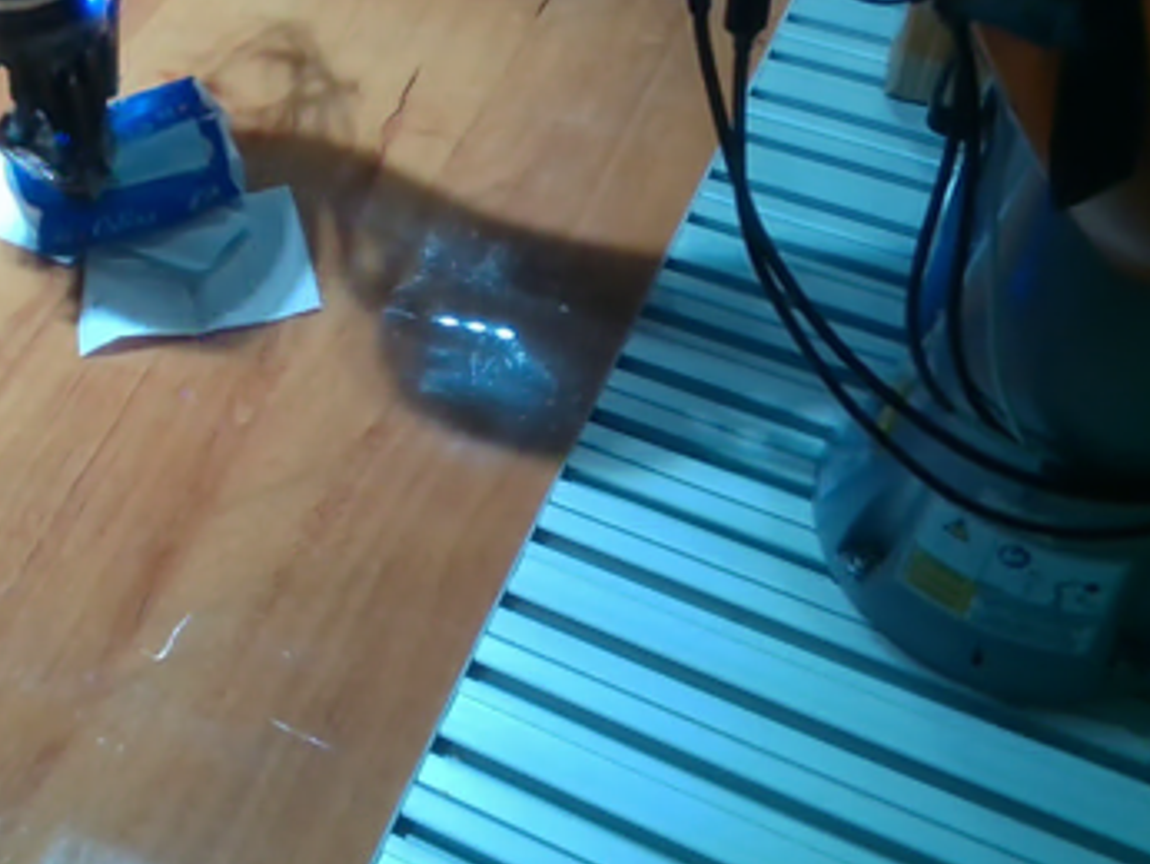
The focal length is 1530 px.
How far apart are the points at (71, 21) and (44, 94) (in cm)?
5.3
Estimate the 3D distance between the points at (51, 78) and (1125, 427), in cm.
59.8
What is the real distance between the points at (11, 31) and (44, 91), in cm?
4.7
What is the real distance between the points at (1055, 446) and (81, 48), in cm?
55.5
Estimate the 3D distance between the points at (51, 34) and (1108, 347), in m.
0.567
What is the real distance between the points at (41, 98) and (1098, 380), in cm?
58.0
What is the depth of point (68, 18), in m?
0.870
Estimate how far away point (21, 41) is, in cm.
87.3
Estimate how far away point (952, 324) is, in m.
0.700
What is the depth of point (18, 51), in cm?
87.9
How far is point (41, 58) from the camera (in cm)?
88.2
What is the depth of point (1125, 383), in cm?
65.2
